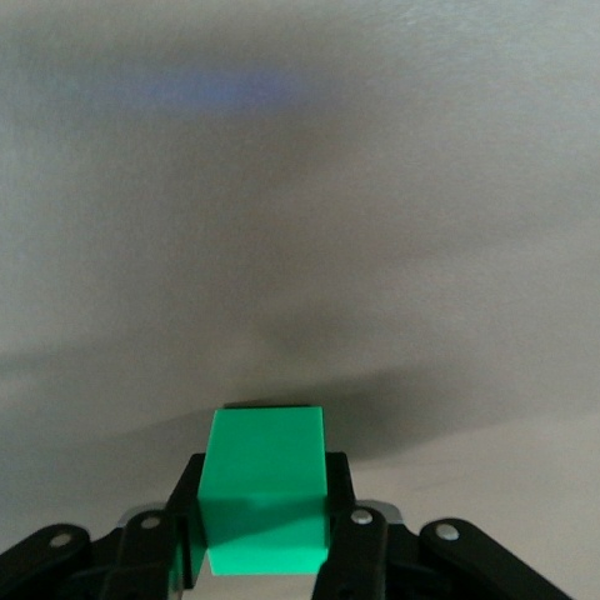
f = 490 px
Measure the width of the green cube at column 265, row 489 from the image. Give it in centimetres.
3.4
